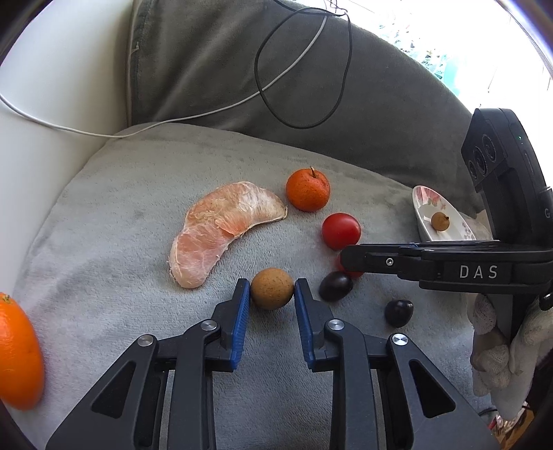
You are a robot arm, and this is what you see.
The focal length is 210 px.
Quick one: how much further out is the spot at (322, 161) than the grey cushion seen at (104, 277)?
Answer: ~15.2 cm
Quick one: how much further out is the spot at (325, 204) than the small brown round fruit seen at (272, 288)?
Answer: ~7.6 cm
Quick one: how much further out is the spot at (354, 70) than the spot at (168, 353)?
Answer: ~12.8 cm
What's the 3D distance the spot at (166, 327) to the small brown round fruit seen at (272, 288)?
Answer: ~6.7 cm
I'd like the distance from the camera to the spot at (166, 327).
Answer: ~10.1 cm
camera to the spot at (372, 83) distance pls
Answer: ~20.4 cm
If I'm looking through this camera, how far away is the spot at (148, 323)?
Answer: ~9.9 cm
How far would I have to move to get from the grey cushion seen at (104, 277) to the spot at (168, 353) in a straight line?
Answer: ~8.3 cm
